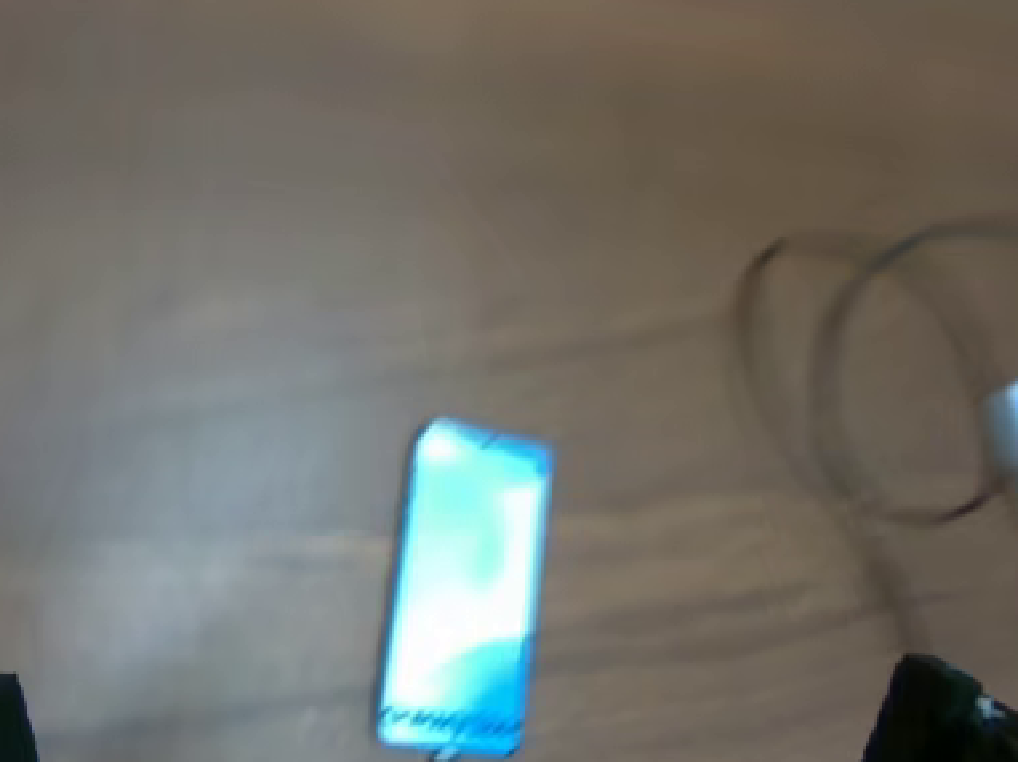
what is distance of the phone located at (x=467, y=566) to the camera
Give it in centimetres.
44.1 cm

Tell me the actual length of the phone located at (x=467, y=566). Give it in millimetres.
163 mm

